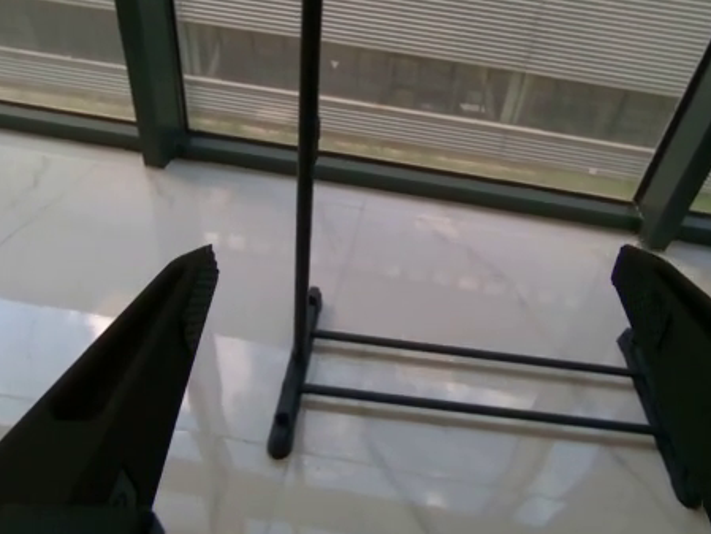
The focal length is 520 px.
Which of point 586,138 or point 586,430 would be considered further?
point 586,138

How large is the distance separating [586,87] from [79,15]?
130.9 cm

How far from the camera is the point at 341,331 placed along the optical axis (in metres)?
1.06

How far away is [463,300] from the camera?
1.17 m

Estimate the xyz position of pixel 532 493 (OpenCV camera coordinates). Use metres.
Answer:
(0.290, 0.370, 0.827)

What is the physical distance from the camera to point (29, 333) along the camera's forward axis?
0.93 m

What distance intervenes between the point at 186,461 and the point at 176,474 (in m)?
0.03

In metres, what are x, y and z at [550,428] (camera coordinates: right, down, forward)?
(0.355, 0.295, 0.925)

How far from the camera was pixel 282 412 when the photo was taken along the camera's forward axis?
860 millimetres

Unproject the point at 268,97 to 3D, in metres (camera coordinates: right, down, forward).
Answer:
(-0.237, -0.463, 1.422)

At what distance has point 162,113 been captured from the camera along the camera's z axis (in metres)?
1.39

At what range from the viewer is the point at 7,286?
3.312ft

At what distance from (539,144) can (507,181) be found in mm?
133

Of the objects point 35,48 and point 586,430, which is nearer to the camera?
point 586,430

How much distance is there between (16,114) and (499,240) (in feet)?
4.44

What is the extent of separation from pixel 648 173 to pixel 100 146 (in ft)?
5.05

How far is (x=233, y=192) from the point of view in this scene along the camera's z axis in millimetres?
1372

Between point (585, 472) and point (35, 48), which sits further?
point (35, 48)

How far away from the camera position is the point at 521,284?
1.23m

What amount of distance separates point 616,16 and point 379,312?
0.91 m

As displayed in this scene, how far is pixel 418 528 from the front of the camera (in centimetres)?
75.8
